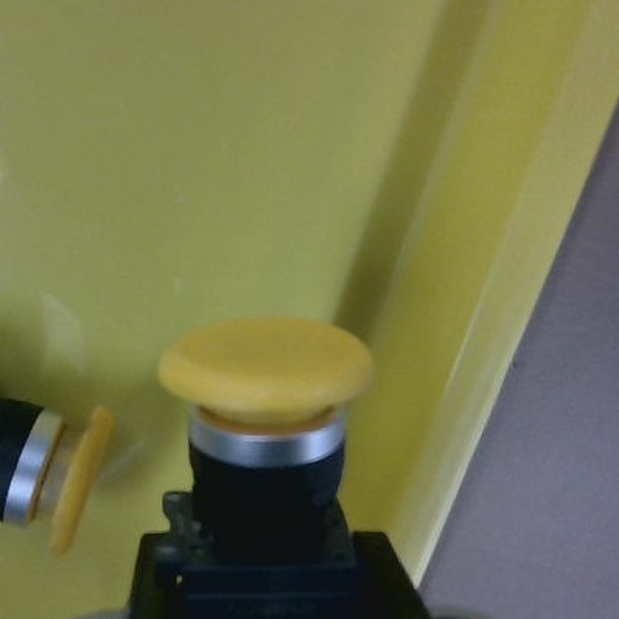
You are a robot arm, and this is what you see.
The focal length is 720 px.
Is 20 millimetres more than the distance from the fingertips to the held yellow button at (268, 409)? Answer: no
